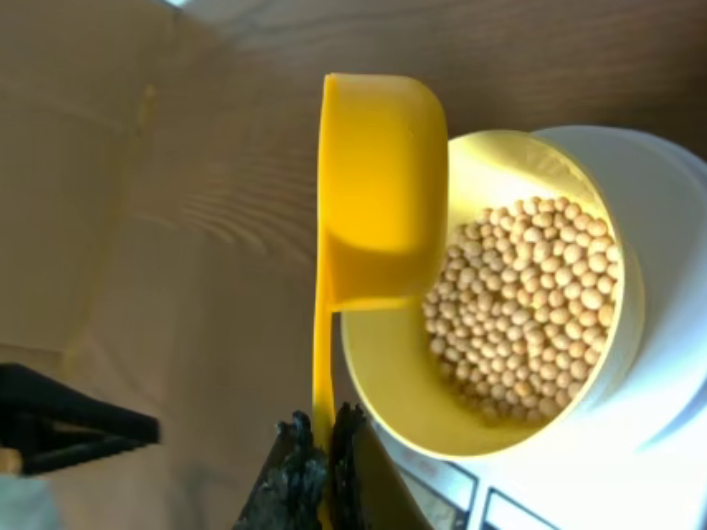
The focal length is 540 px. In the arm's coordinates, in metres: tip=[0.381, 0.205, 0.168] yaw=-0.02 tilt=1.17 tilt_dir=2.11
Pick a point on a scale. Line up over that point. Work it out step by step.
Scale: at (597, 504)
Spot straight below the gripper: (661, 505)
Gap right in the image ≈ -0.022 m
Gap up in the image ≈ 0.002 m
Image right, in the arm's axes = (cos(yaw), sin(yaw)) = (cos(-0.02), sin(-0.02)) = (1.000, -0.020)
Image up, in the arm's axes = (-sin(yaw), cos(yaw)) = (0.020, 1.000)
Move = gap right * image right + gap up * image up = -0.022 * (1.000, -0.020) + 0.002 * (0.020, 1.000) = (-0.022, 0.002) m
Goal = tip + move = (0.381, 0.205) + (-0.022, 0.002) = (0.359, 0.207) m
Length of the move = sqrt((-0.022)^2 + 0.002^2) = 0.022 m
Lined up before the move (within 0.02 m)? 0.022 >= 0.02, so no
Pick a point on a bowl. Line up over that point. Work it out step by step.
Bowl: at (507, 167)
Spot straight below the gripper: (661, 505)
Gap right in the image ≈ -0.001 m
Gap up in the image ≈ 0.115 m
Image right, in the arm's axes = (cos(yaw), sin(yaw)) = (cos(-0.02), sin(-0.02)) = (1.000, -0.020)
Image up, in the arm's axes = (-sin(yaw), cos(yaw)) = (0.020, 1.000)
Move = gap right * image right + gap up * image up = -0.001 * (1.000, -0.020) + 0.115 * (0.020, 1.000) = (0.001, 0.115) m
Goal = tip + move = (0.381, 0.205) + (0.001, 0.115) = (0.382, 0.320) m
Length of the move = sqrt(0.001^2 + 0.115^2) = 0.115 m
Lined up before the move (within 0.02 m)? 0.115 >= 0.02, so no
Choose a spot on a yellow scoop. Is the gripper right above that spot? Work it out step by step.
Yellow scoop: at (384, 129)
Spot straight below the gripper: (661, 505)
Gap right in the image ≈ 0.020 m, ignoring height (the point only appears left of the landing spot because of the viewpoint)
Gap up in the image ≈ 0.067 m
Image right, in the arm's axes = (cos(yaw), sin(yaw)) = (cos(-0.02), sin(-0.02)) = (1.000, -0.020)
Image up, in the arm's axes = (-sin(yaw), cos(yaw)) = (0.020, 1.000)
Move = gap right * image right + gap up * image up = 0.020 * (1.000, -0.020) + 0.067 * (0.020, 1.000) = (0.021, 0.067) m
Goal = tip + move = (0.381, 0.205) + (0.021, 0.067) = (0.402, 0.272) m
Length of the move = sqrt(0.021^2 + 0.067^2) = 0.070 m
Lined up (within 0.02 m)? 0.070 >= 0.02, so no
